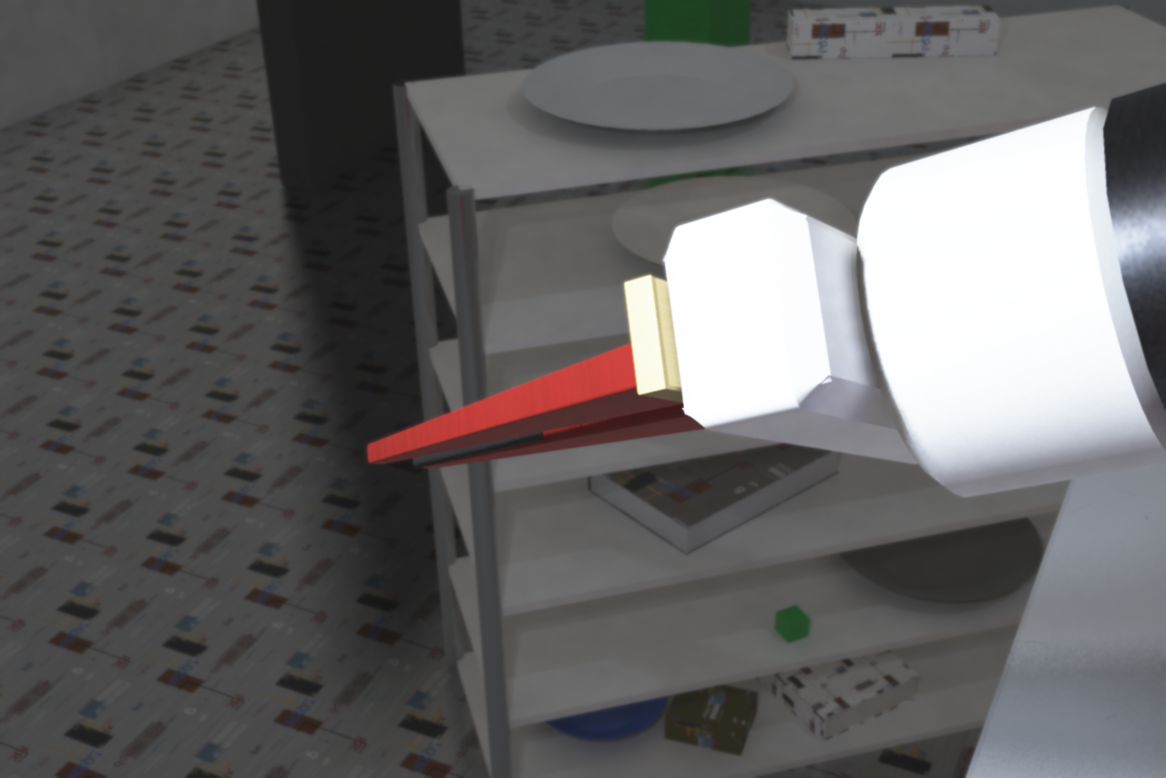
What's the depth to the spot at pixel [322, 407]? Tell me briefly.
Roughly 217 cm.
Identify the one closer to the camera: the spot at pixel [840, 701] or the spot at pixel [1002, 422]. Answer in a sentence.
The nearer one is the spot at pixel [1002, 422].
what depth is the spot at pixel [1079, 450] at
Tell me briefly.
23 cm, roughly.
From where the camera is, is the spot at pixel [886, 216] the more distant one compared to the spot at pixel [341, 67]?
no
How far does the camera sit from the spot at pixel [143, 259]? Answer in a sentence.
That's 263 cm.
